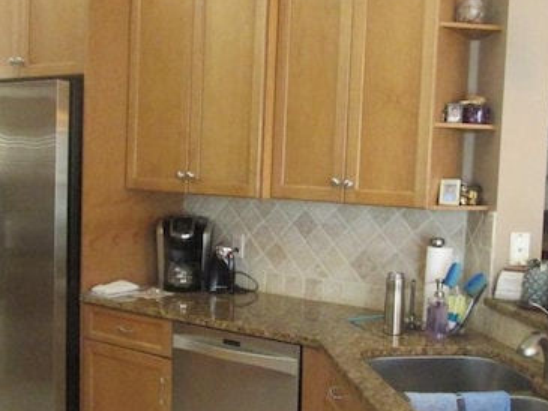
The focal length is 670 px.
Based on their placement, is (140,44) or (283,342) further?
(140,44)

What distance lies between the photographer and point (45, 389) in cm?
298

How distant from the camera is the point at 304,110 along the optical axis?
8.98ft

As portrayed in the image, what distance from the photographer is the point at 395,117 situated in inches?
99.0

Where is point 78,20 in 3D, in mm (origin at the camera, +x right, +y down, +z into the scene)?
(-855, -813, 3028)

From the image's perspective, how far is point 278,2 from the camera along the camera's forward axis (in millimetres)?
2780

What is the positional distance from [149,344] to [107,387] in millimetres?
335

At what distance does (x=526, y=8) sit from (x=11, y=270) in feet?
7.96

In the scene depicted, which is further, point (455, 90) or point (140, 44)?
point (140, 44)

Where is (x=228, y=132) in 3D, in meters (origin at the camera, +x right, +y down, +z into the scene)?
(-0.19, -0.31, 2.88)

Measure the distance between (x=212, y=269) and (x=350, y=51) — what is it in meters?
1.22

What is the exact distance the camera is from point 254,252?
3279 millimetres

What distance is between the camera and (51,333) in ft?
9.69

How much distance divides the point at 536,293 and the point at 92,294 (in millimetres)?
1858

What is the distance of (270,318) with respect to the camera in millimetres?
2636

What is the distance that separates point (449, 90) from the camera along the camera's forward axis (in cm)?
252

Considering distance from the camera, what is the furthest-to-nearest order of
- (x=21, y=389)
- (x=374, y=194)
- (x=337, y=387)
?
(x=21, y=389), (x=374, y=194), (x=337, y=387)

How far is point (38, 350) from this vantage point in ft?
9.82

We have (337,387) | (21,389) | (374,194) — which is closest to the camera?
(337,387)

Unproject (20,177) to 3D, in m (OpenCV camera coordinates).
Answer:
(-1.12, -0.12, 3.02)

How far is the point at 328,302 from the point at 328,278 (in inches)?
4.3

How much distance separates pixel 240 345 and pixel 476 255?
1.00 meters
